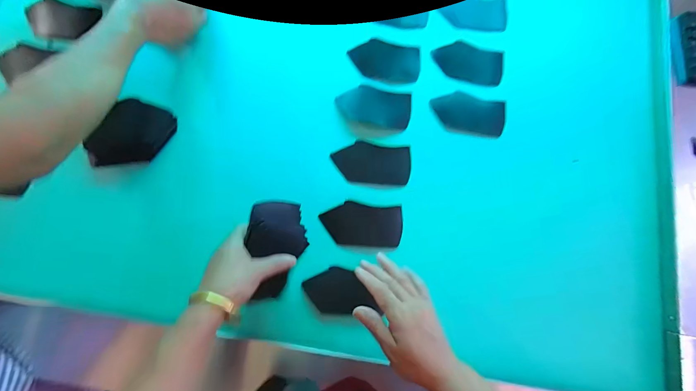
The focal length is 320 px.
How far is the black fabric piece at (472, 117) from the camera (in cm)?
57.3
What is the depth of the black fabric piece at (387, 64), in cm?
57.9
